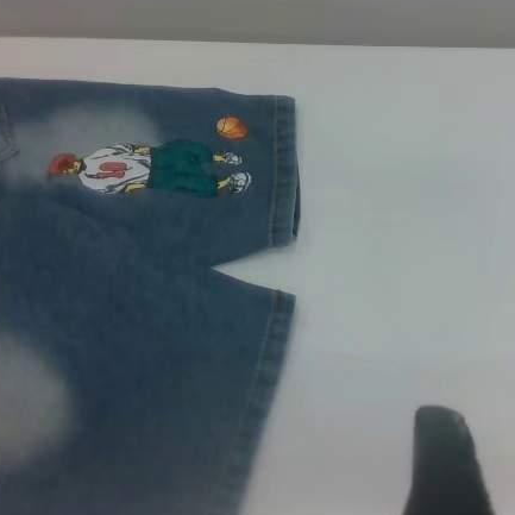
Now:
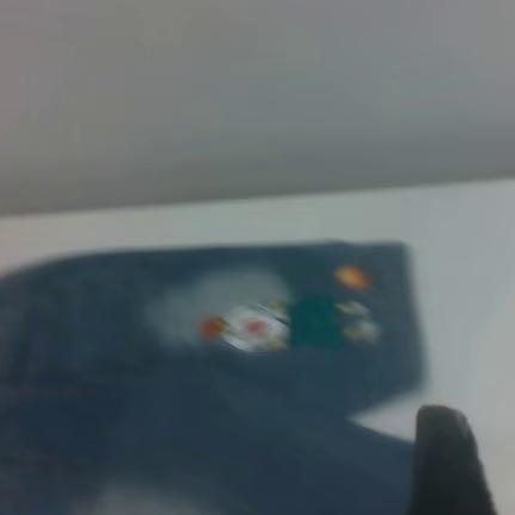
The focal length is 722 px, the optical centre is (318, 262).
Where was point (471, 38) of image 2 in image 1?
out of view
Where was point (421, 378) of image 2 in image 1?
[290, 234]
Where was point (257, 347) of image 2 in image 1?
[111, 189]
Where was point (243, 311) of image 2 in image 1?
[102, 150]
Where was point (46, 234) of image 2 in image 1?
out of view
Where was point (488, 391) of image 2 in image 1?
[358, 251]
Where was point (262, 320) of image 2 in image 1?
[121, 162]
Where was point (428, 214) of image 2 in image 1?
[318, 72]
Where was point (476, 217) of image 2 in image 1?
[367, 79]
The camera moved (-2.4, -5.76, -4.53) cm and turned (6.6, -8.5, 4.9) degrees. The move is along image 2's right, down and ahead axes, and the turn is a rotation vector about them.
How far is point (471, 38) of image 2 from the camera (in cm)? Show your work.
Same point in image 1: out of view, so can't triangulate
Depth by eye ≈ 76.1 cm
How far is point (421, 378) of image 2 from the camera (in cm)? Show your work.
Same point in image 1: (290, 234)
Lens distortion: small
Corrected for the turn = (290, 234) rotated by (-6.6, 8.5, -4.9) degrees = (399, 315)
Disparity in y = 315 - 378 = -63 px
Pixels from centre = 315 - 262 = 53 px
Depth = (focal length × move down - pixels from centre × move ahead) / disparity = (722 × (-5.76) - 53 × (-4.53)) / (-63) = (-4158.72 - (-240.09)) / (-63) = -3918.63 / (-63) = 62.2 cm
